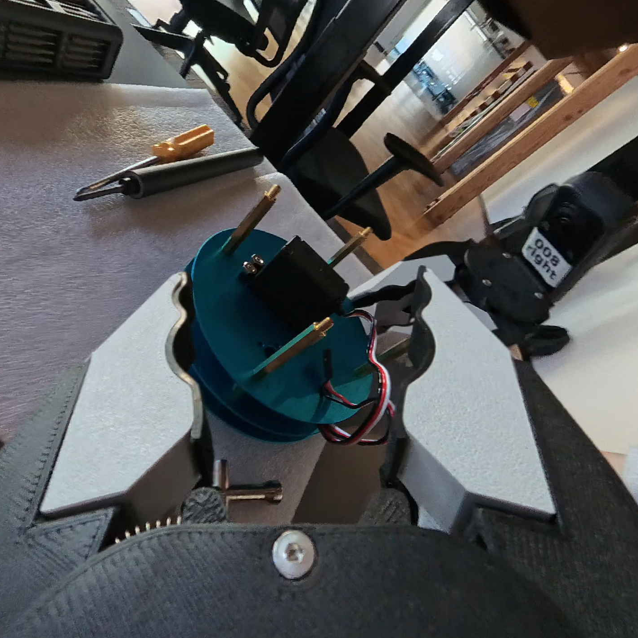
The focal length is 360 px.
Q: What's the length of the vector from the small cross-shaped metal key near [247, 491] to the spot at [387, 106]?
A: about 5.425 m
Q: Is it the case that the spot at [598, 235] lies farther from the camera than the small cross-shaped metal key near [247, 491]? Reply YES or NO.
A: YES
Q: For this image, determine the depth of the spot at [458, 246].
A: about 0.293 m
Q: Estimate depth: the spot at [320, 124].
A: about 0.900 m
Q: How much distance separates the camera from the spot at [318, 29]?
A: about 1.082 m
